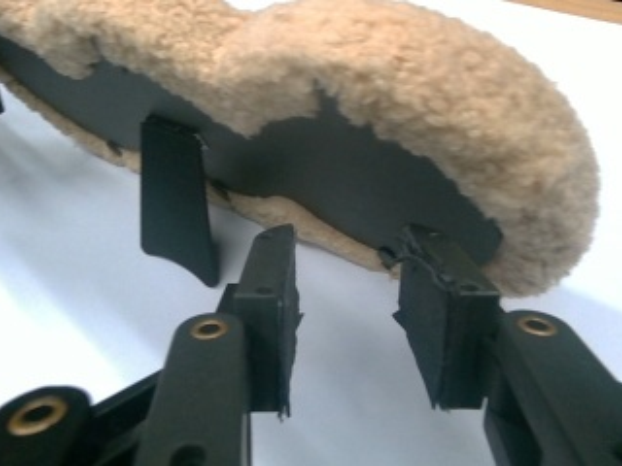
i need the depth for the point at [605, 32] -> 33.3 cm
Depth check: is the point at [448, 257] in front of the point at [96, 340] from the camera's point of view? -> yes
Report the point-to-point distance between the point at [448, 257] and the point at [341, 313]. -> 10.5 cm
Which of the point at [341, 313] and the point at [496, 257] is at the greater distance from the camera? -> the point at [341, 313]
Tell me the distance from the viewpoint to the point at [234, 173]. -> 19.9 cm
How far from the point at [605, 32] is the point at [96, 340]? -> 41.6 cm
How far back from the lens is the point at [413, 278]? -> 9.4 cm
